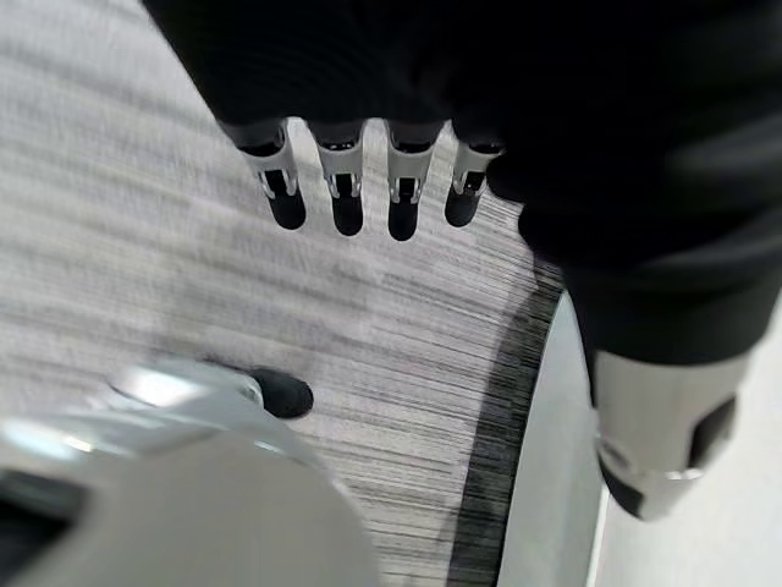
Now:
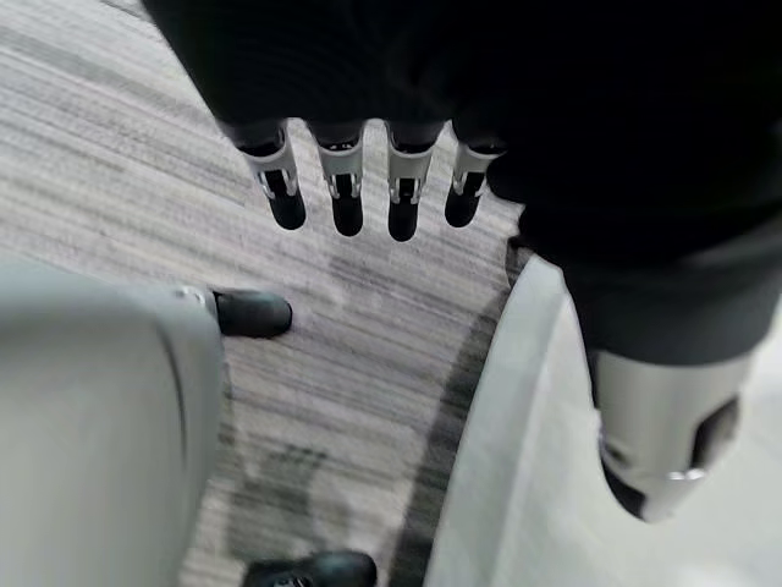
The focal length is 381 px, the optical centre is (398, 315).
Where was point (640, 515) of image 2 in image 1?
on the gripper
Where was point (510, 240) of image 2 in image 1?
hidden
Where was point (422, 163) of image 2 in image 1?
on the gripper
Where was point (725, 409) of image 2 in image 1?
on the gripper
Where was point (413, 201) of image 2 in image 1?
on the gripper
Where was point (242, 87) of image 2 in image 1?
on the gripper
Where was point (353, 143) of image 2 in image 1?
on the gripper
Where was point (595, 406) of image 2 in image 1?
on the gripper
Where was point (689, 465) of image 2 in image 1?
on the gripper
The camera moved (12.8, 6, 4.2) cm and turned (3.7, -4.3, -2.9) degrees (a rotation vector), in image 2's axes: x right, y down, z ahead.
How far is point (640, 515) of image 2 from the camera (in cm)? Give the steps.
Same point in image 1: it moves with the camera, so can't triangulate
Depth: about 7.9 cm
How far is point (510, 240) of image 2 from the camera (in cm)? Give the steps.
Same point in image 1: hidden, so can't triangulate
Depth: about 64.7 cm
